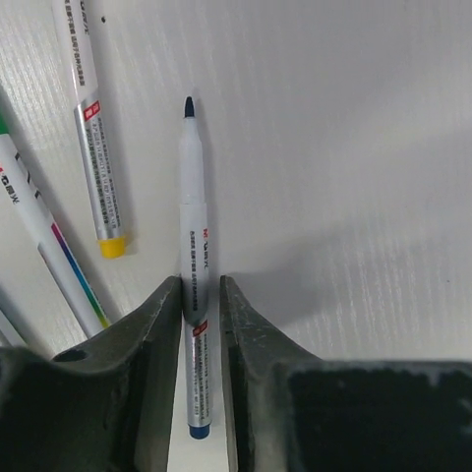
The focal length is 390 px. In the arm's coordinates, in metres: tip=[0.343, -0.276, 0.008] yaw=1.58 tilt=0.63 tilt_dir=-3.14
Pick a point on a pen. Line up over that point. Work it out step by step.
Pen: at (71, 19)
Spot straight below the gripper: (220, 285)
Offset right in the picture ≈ -0.048 m
Offset up in the picture ≈ 0.093 m
Picture right, in the arm's axes = (cos(yaw), sin(yaw)) = (cos(1.58), sin(1.58)) = (-0.009, 1.000)
Picture up, in the arm's axes = (-sin(yaw), cos(yaw)) = (-1.000, -0.009)
Move = offset right × picture right + offset up × picture up = -0.048 × (-0.009, 1.000) + 0.093 × (-1.000, -0.009) = (-0.093, -0.049) m
Target = tip + move = (0.343, -0.276) + (-0.093, -0.049) = (0.250, -0.325) m
Length of the move = √((-0.093)² + (-0.049)²) = 0.105 m
Already lined up (within 0.02 m)? 0.105 ≥ 0.02, so no
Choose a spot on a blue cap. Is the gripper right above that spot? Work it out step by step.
Blue cap: at (197, 432)
Spot straight below the gripper: (220, 285)
Offset right in the picture ≈ -0.011 m
Offset up in the picture ≈ -0.066 m
Picture right, in the arm's axes = (cos(yaw), sin(yaw)) = (cos(1.58), sin(1.58)) = (-0.009, 1.000)
Picture up, in the arm's axes = (-sin(yaw), cos(yaw)) = (-1.000, -0.009)
Move = offset right × picture right + offset up × picture up = -0.011 × (-0.009, 1.000) + (-0.066) × (-1.000, -0.009) = (0.066, -0.010) m
Target = tip + move = (0.343, -0.276) + (0.066, -0.010) = (0.409, -0.286) m
Length of the move = √(0.066² + (-0.010)²) = 0.067 m
Lined up (within 0.02 m)? 0.067 ≥ 0.02, so no
